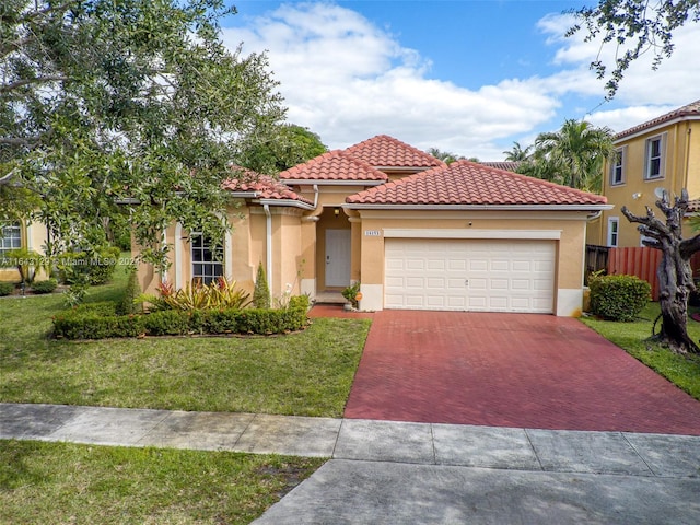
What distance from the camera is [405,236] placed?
15.2m

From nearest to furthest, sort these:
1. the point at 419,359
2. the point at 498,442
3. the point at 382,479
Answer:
the point at 382,479 → the point at 498,442 → the point at 419,359

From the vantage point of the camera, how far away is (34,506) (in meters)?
4.97

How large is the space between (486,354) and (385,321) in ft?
12.7

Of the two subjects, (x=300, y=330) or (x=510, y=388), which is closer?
(x=510, y=388)

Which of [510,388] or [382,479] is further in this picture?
[510,388]

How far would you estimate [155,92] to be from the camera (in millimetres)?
7422

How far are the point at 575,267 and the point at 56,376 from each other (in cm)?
1369

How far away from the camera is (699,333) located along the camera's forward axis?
12.8 meters

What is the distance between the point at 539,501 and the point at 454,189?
11.5 m

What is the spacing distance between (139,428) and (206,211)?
3236 millimetres

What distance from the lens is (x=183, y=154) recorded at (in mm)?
7227

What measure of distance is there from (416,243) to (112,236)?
1018cm

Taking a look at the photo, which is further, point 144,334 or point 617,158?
point 617,158

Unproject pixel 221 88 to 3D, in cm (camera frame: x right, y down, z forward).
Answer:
(-195, -264, 737)

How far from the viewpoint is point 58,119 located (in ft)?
20.5

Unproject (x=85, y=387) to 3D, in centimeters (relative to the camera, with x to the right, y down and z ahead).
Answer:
(-467, 221, 859)

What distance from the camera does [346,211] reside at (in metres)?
15.8

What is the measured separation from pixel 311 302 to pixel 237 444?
10076 millimetres

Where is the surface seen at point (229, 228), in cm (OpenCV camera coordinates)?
(-184, -53, 741)

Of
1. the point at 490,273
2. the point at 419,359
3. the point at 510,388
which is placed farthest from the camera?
the point at 490,273

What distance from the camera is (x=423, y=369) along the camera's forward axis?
980 centimetres

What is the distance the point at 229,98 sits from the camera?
7.54 metres
